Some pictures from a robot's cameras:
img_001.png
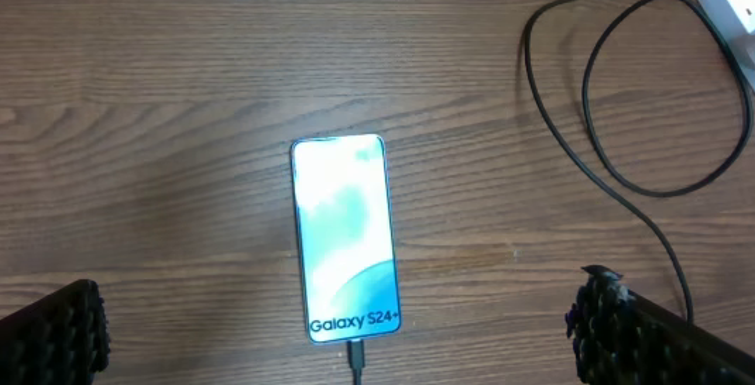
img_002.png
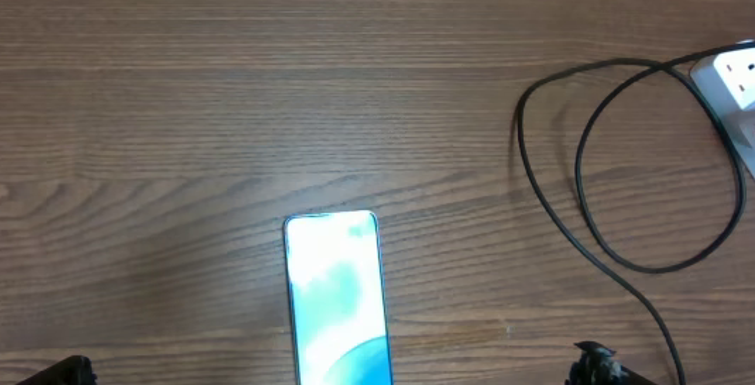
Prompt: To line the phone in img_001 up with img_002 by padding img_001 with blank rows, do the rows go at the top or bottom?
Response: top

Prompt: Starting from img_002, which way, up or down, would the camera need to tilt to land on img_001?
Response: down

